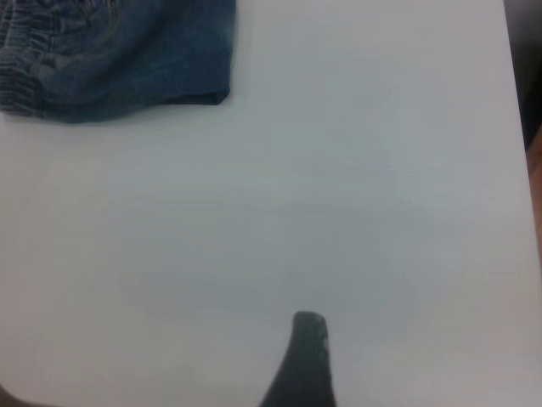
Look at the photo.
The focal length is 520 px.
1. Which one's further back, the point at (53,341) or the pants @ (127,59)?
pants @ (127,59)
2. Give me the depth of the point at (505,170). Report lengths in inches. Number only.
19.9
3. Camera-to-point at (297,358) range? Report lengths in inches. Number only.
4.1
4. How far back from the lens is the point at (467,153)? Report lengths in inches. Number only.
20.3
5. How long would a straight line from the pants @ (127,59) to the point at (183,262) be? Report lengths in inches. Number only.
8.6
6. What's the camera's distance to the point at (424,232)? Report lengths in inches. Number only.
18.5
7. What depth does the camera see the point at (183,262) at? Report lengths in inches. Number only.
17.8
